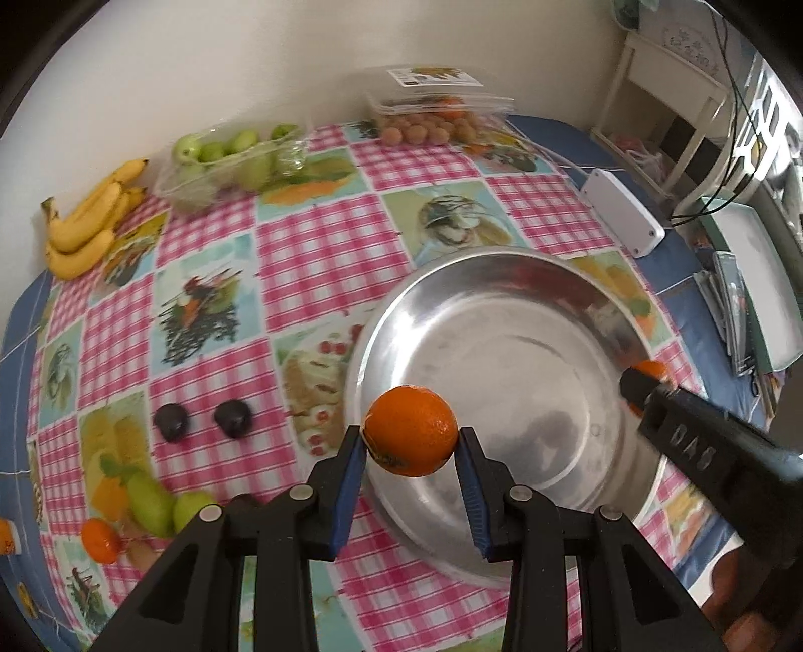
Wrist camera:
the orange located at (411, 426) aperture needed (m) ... 0.033
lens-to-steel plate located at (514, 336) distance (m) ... 0.221
